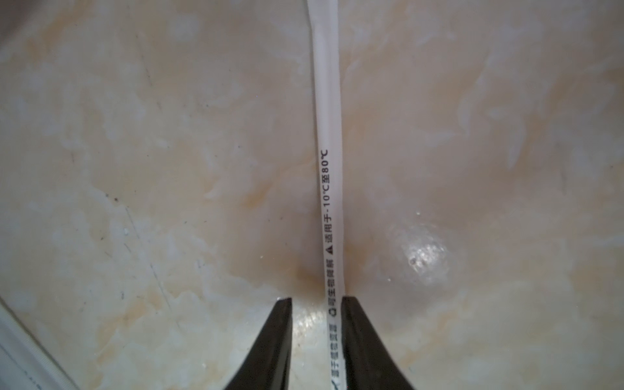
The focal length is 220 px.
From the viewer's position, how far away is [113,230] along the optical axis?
0.401ft

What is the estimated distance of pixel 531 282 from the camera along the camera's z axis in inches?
4.04

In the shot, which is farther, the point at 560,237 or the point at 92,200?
the point at 92,200

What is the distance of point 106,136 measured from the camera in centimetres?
11.9

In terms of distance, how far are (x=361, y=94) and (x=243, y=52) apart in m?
0.061

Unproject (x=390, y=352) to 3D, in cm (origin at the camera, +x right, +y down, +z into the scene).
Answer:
(4.1, 7.6, 11.2)

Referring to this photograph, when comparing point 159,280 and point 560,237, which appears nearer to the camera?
point 560,237

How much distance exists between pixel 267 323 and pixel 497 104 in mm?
131

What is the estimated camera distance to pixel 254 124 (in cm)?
11.0

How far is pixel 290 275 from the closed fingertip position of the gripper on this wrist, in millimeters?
25

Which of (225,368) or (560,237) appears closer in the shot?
(560,237)

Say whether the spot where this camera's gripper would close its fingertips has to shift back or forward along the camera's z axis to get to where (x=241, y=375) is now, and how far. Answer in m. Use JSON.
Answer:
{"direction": "back", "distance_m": 0.035}

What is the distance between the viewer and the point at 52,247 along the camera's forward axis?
127 millimetres

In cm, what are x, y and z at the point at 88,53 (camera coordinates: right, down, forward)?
(-11.9, -7.0, 11.7)

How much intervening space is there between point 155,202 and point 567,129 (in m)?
0.202

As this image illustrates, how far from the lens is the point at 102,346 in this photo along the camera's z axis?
128mm

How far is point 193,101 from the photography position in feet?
0.368

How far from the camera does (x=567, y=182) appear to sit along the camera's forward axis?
98 millimetres

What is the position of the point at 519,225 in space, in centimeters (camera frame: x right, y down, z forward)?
(9.7, 1.4, 10.2)

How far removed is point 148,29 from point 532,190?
0.661 ft

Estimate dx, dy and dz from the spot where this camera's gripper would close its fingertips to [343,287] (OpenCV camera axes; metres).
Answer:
(0.016, -0.006, 0.017)

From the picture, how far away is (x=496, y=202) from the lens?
0.335ft

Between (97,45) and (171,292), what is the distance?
0.427 feet

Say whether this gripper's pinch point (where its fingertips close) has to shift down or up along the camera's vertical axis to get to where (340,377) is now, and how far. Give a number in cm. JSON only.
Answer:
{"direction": "down", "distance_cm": 4.0}

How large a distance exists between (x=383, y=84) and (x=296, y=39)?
46 mm
